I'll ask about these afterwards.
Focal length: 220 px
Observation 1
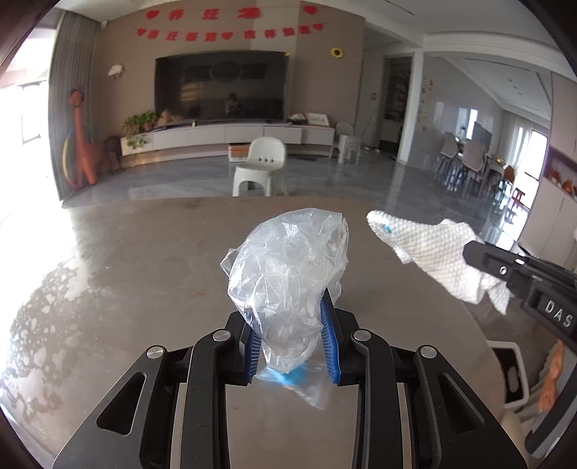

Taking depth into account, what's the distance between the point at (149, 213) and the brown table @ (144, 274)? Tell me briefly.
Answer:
approx 0.25 meters
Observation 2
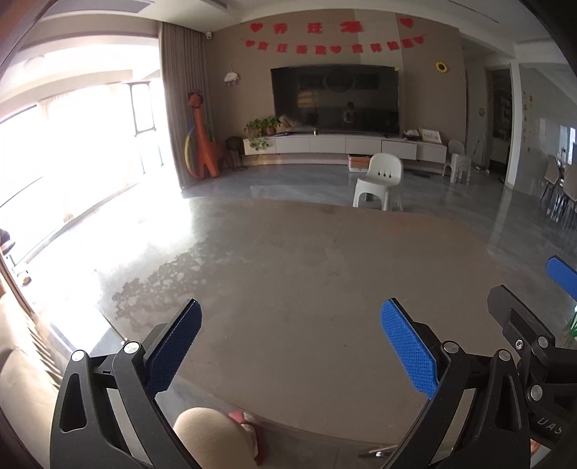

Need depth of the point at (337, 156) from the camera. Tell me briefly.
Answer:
It's roughly 2.66 meters from the lens.
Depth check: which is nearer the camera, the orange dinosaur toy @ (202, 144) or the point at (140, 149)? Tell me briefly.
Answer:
Looks like the orange dinosaur toy @ (202, 144).
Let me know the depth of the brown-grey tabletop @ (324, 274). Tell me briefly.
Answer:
Depth: 0.46 meters.
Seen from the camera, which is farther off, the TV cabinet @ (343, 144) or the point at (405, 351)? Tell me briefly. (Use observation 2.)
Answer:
Probably the TV cabinet @ (343, 144).
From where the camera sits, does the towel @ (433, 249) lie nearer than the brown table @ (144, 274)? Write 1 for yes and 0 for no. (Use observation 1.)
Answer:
1
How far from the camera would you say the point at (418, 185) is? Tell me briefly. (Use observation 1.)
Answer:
Close to 2.43 meters.
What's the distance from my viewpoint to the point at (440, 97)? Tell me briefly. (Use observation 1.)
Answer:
Close to 2.62 meters.
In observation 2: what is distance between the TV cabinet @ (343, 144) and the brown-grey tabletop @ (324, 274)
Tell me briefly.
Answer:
Estimated: 2.46 meters.
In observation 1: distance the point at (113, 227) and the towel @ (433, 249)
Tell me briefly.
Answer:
Straight line: 0.62 meters.
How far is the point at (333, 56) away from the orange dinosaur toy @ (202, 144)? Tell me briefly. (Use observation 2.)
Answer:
Around 2.08 meters.
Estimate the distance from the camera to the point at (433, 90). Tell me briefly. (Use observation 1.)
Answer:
Around 2.54 meters.
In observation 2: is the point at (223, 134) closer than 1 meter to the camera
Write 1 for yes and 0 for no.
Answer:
0
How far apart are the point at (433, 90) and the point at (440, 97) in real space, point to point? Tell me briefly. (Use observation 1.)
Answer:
It's about 0.21 meters.
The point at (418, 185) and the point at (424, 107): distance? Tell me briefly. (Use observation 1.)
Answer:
Close to 1.71 meters.
